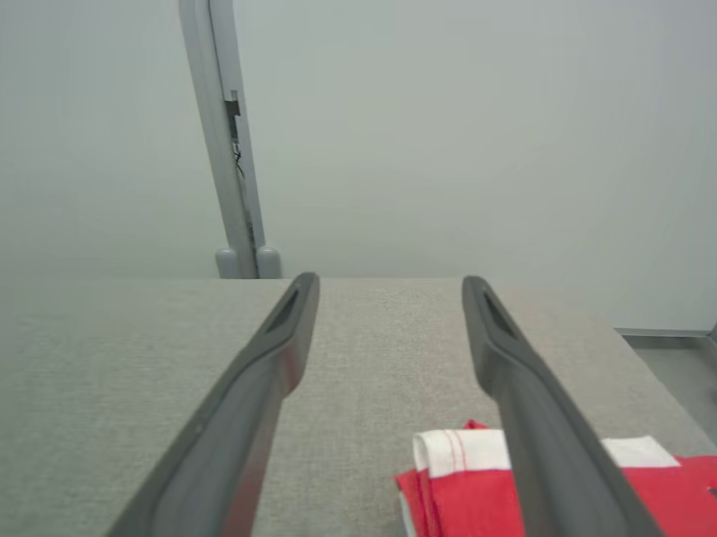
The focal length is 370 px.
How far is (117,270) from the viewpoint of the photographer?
682 mm

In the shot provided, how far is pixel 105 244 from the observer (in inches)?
25.77

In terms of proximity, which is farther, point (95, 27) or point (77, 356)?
point (95, 27)

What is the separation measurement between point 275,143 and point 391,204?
0.680 feet

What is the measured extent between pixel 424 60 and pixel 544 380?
21.68 inches

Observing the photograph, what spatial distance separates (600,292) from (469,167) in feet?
1.346

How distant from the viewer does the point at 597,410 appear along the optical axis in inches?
10.08

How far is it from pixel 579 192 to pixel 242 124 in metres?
0.565

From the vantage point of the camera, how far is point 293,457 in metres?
0.222

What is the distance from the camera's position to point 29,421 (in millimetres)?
236

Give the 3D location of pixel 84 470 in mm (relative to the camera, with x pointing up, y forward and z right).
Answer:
(-112, 212, -151)

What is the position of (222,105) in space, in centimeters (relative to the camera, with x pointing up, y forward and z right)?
(23.7, 54.8, -19.7)

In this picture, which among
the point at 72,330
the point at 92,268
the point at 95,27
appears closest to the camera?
the point at 72,330

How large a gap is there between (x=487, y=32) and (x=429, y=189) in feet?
0.787

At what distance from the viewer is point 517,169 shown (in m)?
0.590

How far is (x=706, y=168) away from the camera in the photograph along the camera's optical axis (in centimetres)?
57.2

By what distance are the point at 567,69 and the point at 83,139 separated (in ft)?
2.366

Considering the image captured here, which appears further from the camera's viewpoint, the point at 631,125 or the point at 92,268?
the point at 92,268

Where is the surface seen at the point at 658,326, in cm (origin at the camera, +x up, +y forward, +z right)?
(-13.2, 76.5, 68.1)

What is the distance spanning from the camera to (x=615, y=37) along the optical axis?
18.92 inches

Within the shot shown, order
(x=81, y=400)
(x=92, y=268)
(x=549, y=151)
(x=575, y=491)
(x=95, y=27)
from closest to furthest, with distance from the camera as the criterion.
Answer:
(x=575, y=491), (x=81, y=400), (x=95, y=27), (x=549, y=151), (x=92, y=268)

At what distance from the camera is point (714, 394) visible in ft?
2.129

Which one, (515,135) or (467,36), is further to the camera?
(515,135)
